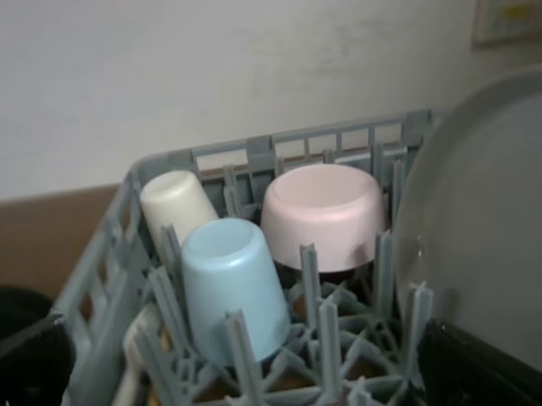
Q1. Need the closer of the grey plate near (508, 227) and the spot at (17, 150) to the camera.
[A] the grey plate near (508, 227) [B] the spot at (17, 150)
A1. [A]

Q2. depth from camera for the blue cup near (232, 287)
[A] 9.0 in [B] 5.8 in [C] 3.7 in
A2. [A]

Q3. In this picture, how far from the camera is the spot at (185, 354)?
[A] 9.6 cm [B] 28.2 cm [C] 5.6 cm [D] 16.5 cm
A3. [B]

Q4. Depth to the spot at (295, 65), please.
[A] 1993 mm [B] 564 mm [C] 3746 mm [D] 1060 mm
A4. [B]

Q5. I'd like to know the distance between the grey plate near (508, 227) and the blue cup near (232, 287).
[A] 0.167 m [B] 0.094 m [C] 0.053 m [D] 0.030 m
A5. [A]

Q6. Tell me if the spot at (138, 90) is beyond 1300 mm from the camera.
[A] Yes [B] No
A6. [B]

